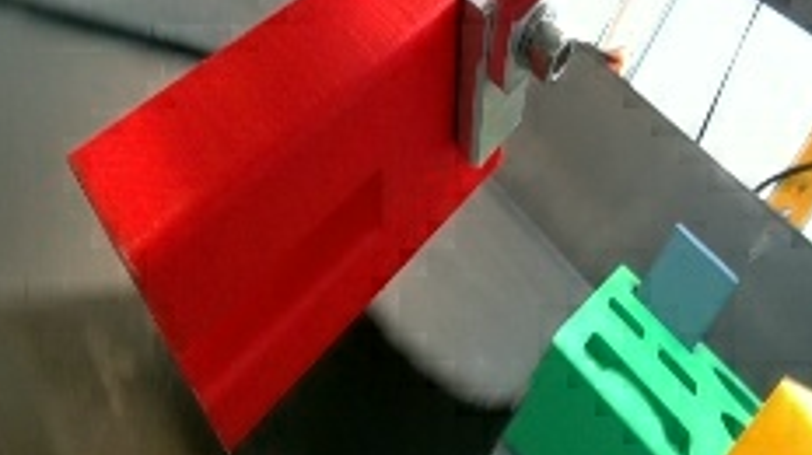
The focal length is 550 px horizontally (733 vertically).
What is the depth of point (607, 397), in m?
0.256
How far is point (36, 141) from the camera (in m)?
0.228
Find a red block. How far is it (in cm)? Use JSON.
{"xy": [257, 204], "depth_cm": 9.9}
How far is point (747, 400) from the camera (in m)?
0.407
